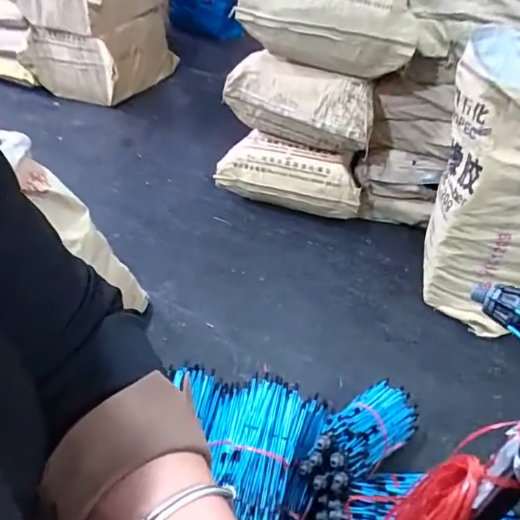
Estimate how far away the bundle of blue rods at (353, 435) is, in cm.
98.7
